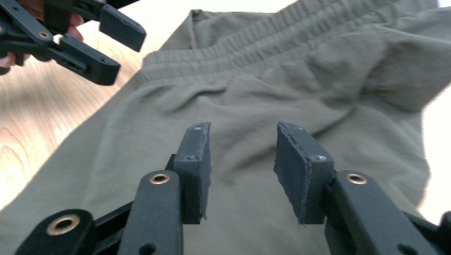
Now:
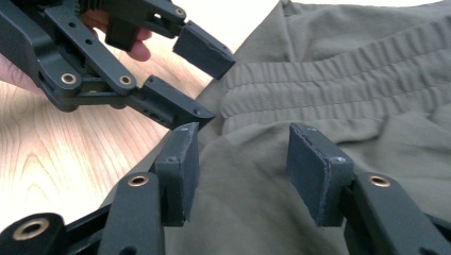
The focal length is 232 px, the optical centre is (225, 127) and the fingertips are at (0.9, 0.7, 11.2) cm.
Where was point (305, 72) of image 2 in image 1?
[202, 55]
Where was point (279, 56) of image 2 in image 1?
[186, 48]
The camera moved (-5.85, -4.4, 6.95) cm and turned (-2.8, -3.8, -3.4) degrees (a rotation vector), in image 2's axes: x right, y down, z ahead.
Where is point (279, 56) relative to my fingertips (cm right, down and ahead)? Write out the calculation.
In image 1: (186, 48)
Lens distortion: small
Corrected for the turn = (186, 48) rotated by (2.8, 3.8, 3.4) degrees = (206, 34)
Disparity in x = 206 - 279 = -73 px
Pixels from centre = 206 - 225 = -19 px
Depth = (focal length · move right - pixels from centre · move ahead) / disparity = (232 · (-5.85) - (-19) · 6.95) / (-73) = (-1357.2 - (-132.05)) / (-73) = -1225.15 / (-73) = 16.8 cm
Right of the camera = (x - centre x) · depth / focal length = (279 - 225) · 16.8 / 232 = 3.9 cm
Down from the camera = (y - centre y) · depth / focal length = (56 - 127) · 16.8 / 232 = -5.1 cm
Offset = (right, down, depth) - fingertips = (3.9, -5.1, 16.8) - (0.9, 0.7, 11.2) = (3.0, -5.8, 5.6) cm
Between the fingers? no
